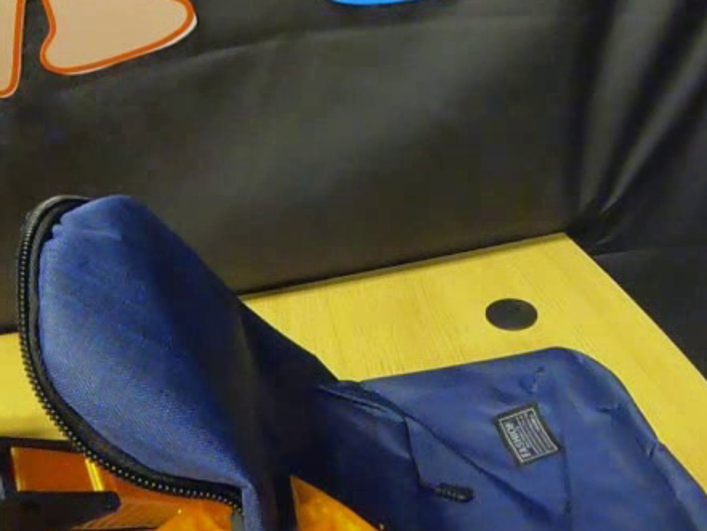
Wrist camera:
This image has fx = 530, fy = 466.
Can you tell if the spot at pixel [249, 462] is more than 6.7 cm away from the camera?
yes
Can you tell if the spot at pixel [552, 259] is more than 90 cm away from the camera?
no
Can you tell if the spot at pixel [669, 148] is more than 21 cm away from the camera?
yes
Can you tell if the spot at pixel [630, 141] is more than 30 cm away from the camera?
yes
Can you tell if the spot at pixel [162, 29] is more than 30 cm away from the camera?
yes
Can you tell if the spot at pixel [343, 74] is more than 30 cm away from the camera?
yes
